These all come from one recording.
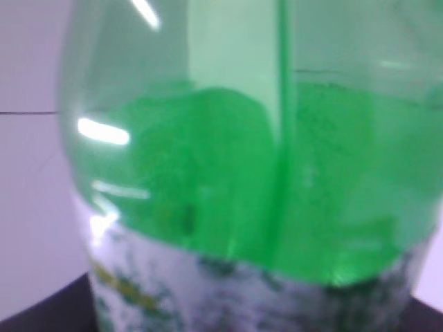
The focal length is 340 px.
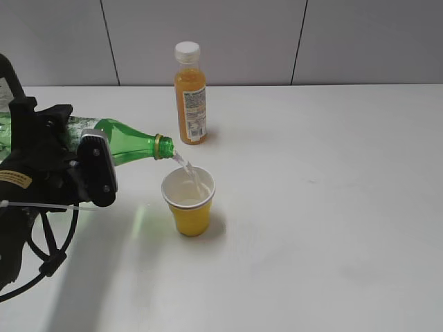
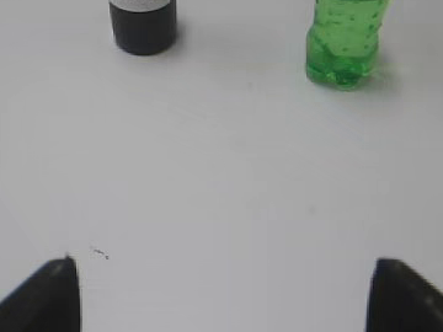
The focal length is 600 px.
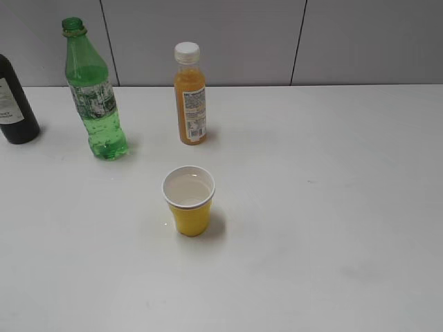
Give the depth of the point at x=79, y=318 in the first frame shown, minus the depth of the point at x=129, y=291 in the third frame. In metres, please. -0.328 meters
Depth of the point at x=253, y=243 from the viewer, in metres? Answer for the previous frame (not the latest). approx. 0.420 meters
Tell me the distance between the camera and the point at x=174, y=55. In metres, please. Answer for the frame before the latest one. approx. 0.557 meters
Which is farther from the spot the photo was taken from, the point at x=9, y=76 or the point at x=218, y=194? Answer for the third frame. the point at x=9, y=76
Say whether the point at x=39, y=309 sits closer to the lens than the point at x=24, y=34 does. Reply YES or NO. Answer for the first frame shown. YES
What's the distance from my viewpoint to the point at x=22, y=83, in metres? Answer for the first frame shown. approx. 0.383 meters
